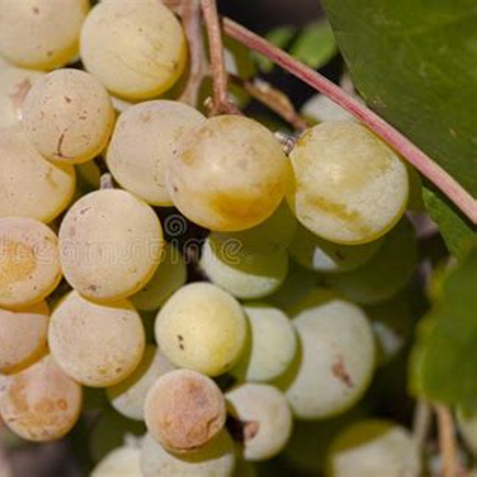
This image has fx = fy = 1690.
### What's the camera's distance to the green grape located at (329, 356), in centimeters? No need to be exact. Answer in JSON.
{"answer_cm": 24}

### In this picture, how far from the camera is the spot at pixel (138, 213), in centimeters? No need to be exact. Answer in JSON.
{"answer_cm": 22}

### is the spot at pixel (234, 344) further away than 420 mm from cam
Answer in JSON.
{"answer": false}

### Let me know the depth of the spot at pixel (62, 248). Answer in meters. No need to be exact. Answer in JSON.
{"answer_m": 0.22}

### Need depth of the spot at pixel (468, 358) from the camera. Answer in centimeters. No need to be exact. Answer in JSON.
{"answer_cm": 21}

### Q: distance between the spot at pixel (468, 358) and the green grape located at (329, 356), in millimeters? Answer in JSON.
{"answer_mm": 37}

